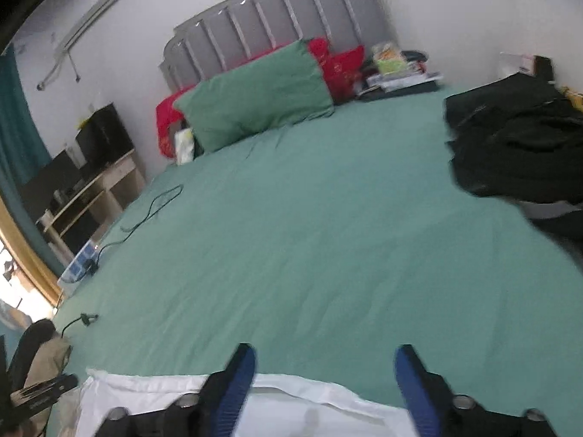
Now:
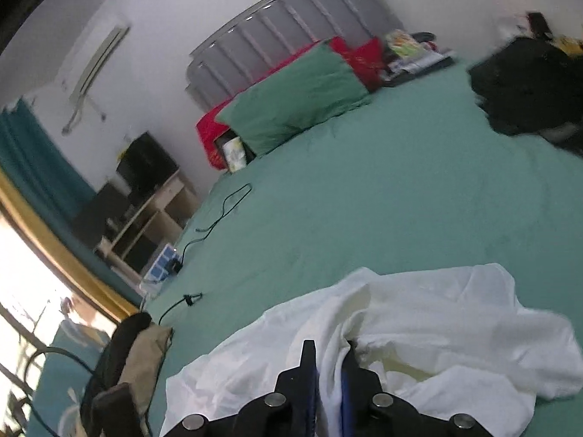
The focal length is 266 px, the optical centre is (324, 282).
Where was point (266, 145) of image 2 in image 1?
[216, 142]
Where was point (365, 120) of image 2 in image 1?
[315, 136]
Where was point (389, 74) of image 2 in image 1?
[364, 88]
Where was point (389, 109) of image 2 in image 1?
[346, 128]
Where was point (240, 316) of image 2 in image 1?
[116, 362]
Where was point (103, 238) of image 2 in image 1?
[47, 211]
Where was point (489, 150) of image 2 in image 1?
[440, 212]
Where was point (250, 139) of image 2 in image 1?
[202, 133]
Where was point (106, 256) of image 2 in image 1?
[45, 231]
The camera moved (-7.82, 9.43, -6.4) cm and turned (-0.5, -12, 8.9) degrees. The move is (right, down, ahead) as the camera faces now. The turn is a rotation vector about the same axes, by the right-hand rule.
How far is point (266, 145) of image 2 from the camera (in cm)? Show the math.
In image 1: (216, 142)
Lens distortion: too large to triangulate
Estimated depth ≈ 109.9 cm
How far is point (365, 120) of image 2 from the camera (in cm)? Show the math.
In image 1: (315, 136)
Lens distortion: too large to triangulate
Estimated depth ≈ 69.8 cm
